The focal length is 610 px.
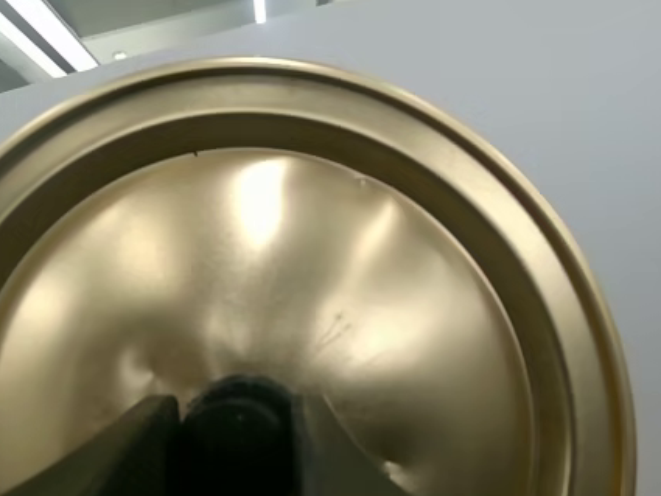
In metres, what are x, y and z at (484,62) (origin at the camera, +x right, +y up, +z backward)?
(0.119, 0.143, -0.478)

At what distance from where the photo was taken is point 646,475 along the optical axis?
0.466m

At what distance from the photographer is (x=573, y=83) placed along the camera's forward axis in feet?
1.574

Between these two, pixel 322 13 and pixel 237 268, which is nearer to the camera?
pixel 237 268

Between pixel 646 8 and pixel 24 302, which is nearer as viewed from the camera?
pixel 24 302

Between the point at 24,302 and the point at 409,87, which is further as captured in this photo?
the point at 409,87

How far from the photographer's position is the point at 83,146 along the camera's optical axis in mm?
151

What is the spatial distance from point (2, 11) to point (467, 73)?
8.773ft

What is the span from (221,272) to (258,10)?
3779 mm

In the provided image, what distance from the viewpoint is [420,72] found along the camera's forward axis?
0.476m

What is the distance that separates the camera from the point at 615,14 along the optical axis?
486 mm

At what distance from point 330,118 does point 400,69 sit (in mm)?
341

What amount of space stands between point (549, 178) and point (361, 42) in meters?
0.179

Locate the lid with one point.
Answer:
(416, 285)

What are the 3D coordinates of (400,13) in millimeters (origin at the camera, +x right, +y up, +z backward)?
(54, 183, -480)

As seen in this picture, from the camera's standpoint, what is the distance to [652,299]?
0.471 metres

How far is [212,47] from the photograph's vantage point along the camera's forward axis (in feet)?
1.553

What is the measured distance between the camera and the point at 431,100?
1.556ft
